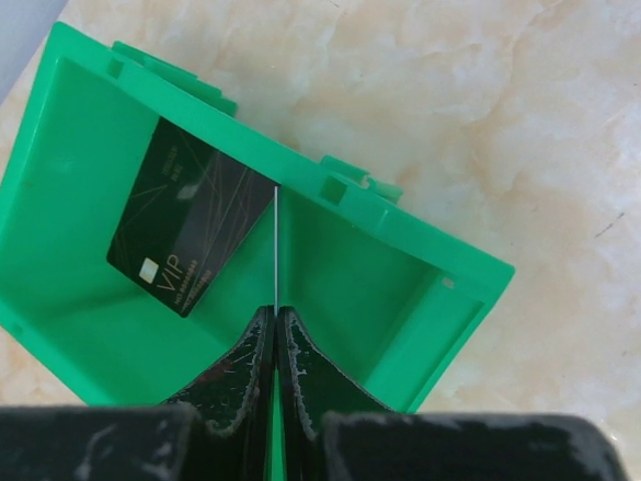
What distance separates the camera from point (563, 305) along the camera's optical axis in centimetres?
18.8

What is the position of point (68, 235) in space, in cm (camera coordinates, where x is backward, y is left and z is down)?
(-20.9, 11.5, -0.2)

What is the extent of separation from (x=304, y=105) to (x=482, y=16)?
81mm

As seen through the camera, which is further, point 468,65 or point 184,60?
point 184,60

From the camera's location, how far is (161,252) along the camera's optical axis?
227 mm

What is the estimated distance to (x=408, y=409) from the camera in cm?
15.5

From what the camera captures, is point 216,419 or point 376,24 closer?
point 216,419

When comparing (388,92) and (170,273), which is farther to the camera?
(170,273)

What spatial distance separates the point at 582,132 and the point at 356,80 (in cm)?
9.1

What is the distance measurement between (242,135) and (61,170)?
0.314 feet

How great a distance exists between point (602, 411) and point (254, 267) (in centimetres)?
15.4

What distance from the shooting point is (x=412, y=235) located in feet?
0.44

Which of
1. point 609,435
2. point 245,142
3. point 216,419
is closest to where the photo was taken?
point 216,419

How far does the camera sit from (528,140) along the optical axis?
189 mm

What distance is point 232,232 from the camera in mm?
214

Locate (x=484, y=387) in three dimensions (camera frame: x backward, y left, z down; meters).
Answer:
(-0.198, -0.068, 0.061)

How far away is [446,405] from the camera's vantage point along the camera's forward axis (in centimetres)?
20.4

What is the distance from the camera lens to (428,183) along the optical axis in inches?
7.96

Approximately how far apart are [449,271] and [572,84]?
0.324 feet

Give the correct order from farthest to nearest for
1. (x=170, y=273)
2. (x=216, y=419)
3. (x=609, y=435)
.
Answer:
(x=170, y=273), (x=609, y=435), (x=216, y=419)

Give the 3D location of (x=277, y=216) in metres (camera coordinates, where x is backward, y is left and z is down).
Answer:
(-0.215, 0.020, -0.011)

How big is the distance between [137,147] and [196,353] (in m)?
0.10

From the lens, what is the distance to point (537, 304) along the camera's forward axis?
7.50 inches
